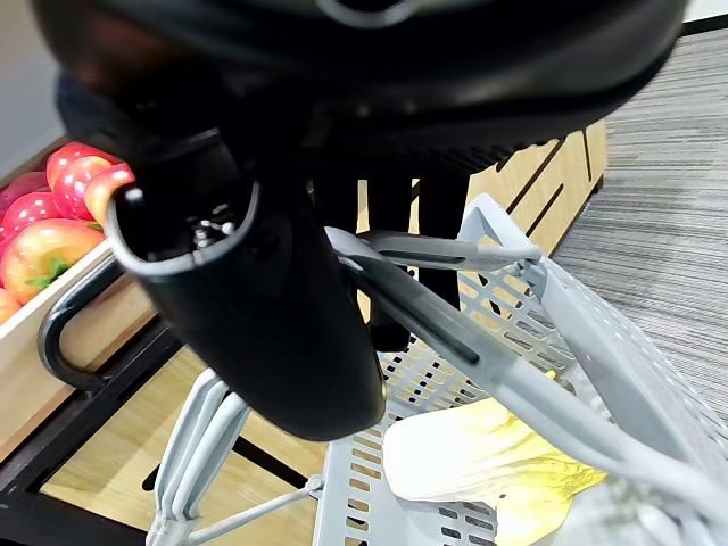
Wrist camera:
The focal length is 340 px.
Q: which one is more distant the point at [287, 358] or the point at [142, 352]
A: The point at [142, 352].
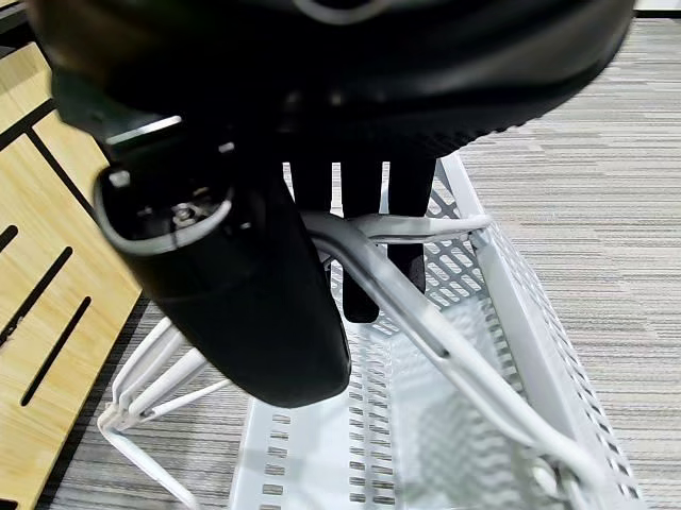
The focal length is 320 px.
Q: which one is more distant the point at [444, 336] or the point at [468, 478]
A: The point at [468, 478].
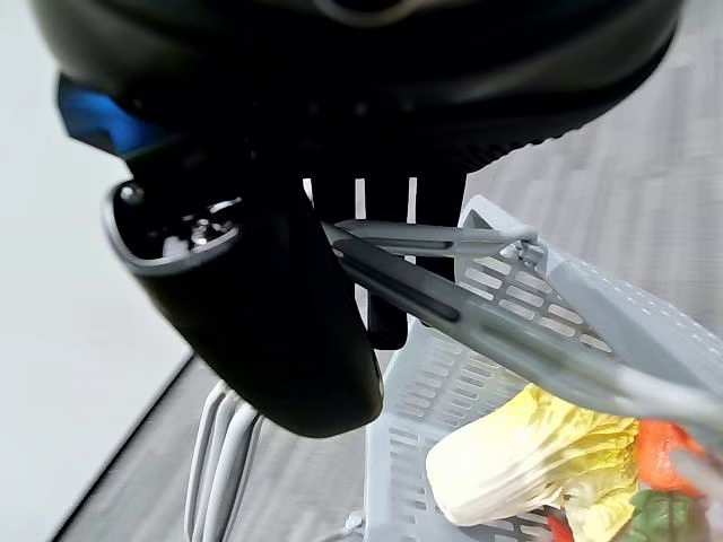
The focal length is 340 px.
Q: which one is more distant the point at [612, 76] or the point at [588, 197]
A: The point at [588, 197].
